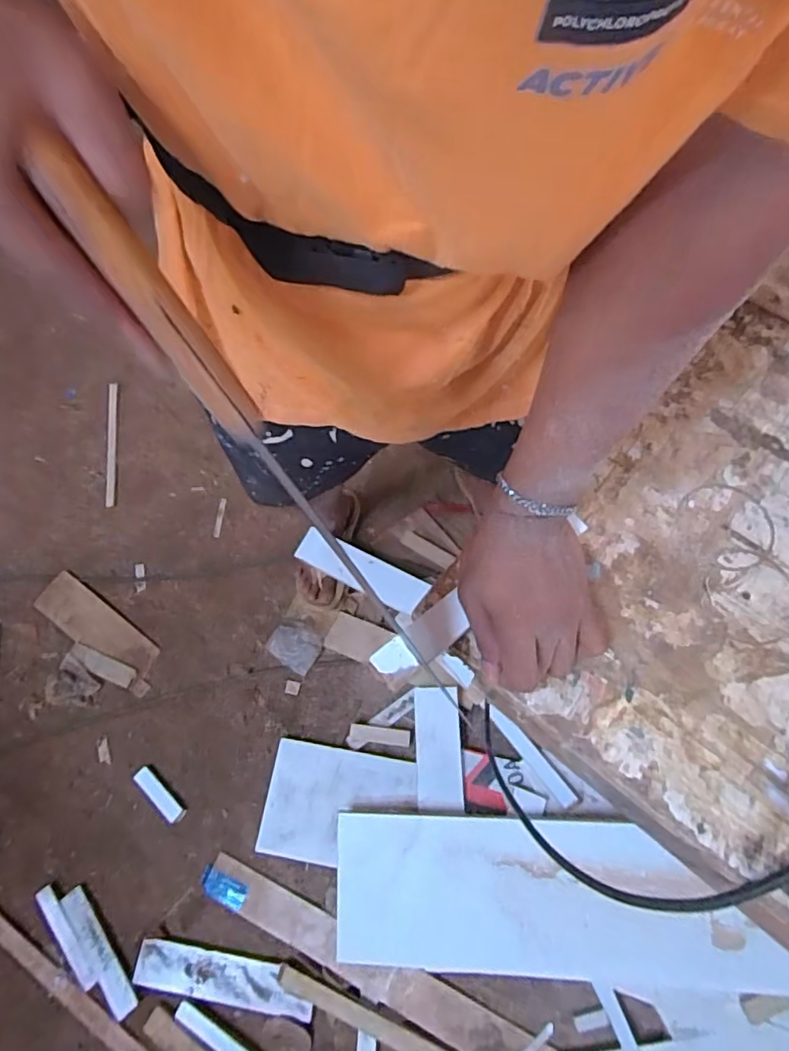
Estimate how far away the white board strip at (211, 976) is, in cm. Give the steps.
Edge pixels: (134, 967), (311, 1005)
Physical size: about 31.7 cm
Size in the image = sqrt((311 - 134)^2 + (1005 - 967)^2) = 181 px
Focal length: about 570 px
Depth = focal length * physical size / size in the image = 570 * 31.7 / 181 = 99.8 cm
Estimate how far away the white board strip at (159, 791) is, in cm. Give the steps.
Edge pixels: (137, 770), (180, 820)
Physical size: about 12.9 cm
Size in the image = sqrt((180 - 137)^2 + (820 - 770)^2) = 66 px
Depth = focal length * physical size / size in the image = 570 * 12.9 / 66 = 111.4 cm
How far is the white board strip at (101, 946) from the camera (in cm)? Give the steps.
Edge pixels: (69, 891), (128, 1014)
Physical size: about 24.5 cm
Size in the image = sqrt((128 - 69)^2 + (1014 - 891)^2) = 136 px
Depth = focal length * physical size / size in the image = 570 * 24.5 / 136 = 102.7 cm
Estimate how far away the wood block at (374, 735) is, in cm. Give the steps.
Edge pixels: (346, 737), (410, 736)
Physical size: about 12.4 cm
Size in the image = sqrt((410 - 346)^2 + (737 - 736)^2) = 64 px
Depth = focal length * physical size / size in the image = 570 * 12.4 / 64 = 110.4 cm
